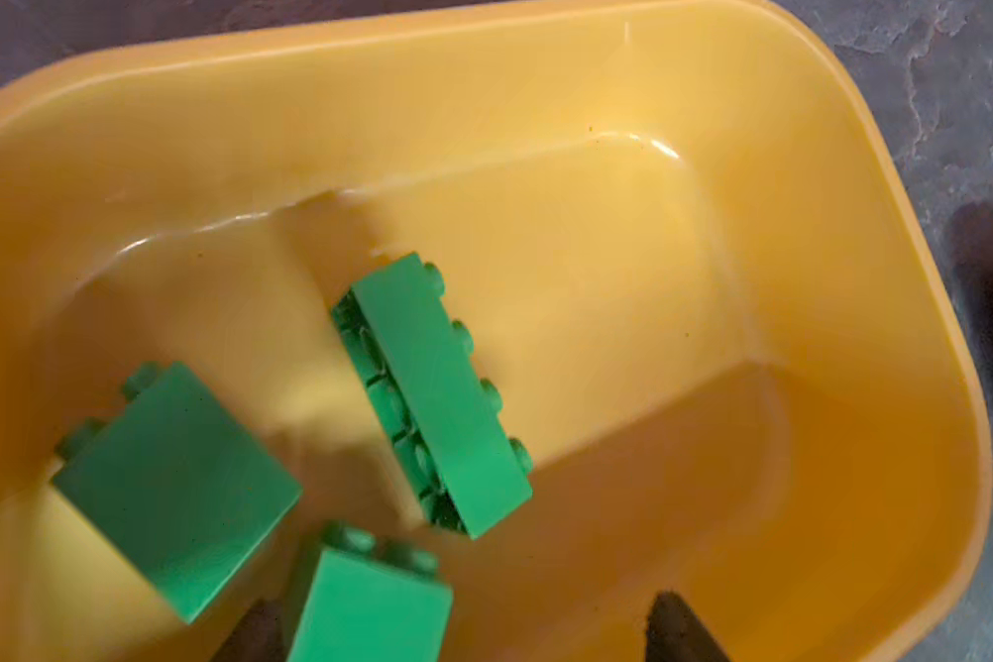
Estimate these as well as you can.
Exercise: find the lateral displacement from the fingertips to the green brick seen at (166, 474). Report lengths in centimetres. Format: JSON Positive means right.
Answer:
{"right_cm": -6.1}
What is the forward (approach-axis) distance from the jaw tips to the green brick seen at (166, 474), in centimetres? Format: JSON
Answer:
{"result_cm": 4.0}
